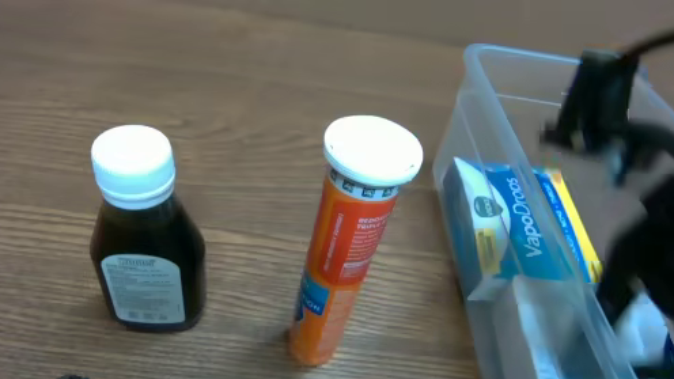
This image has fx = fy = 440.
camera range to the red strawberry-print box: no red strawberry-print box in this image
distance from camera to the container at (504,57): 31.0 centimeters
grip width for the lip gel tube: lip gel tube not visible
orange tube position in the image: (340,258)
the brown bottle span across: 4.4 centimeters
